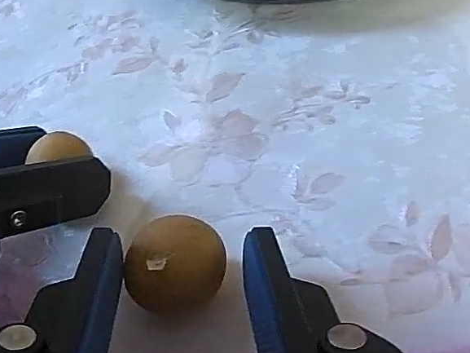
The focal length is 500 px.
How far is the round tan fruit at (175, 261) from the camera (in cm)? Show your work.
Real span: about 2.5 cm
Edges: (175, 214), (175, 314)
Apparent span = 314 - 214 = 100 px
Depth = focal length * real span / apparent span = 500 * 2.5 / 100 = 12.5 cm
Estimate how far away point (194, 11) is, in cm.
22.1
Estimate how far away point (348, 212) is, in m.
0.139
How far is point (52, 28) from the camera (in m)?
0.241
